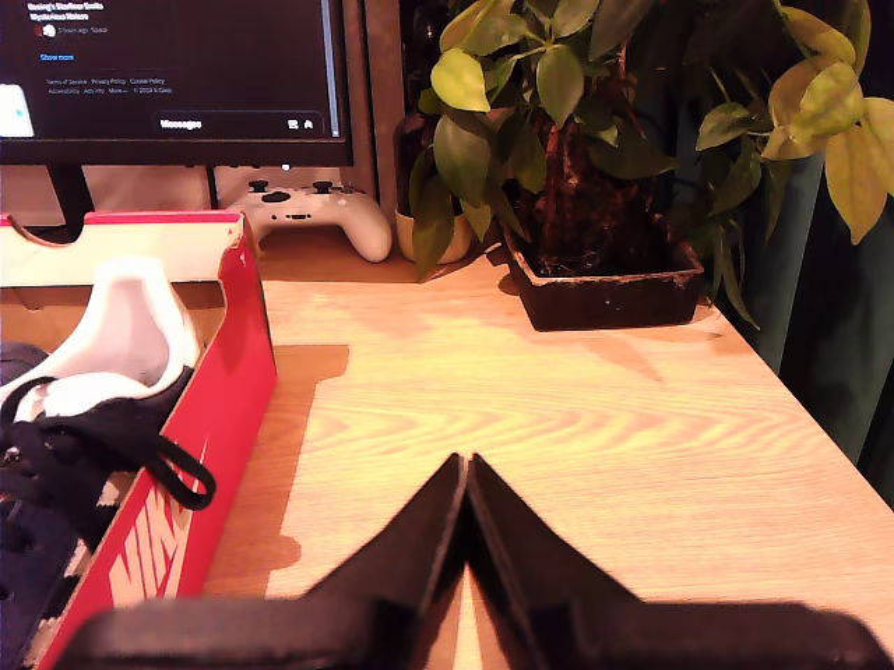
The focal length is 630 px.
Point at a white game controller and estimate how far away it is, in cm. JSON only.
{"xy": [321, 205], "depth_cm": 55.0}
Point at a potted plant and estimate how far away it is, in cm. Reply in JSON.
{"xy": [545, 84], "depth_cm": 35.7}
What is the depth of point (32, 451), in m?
0.209
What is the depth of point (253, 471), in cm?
33.4
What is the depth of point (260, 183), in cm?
58.1
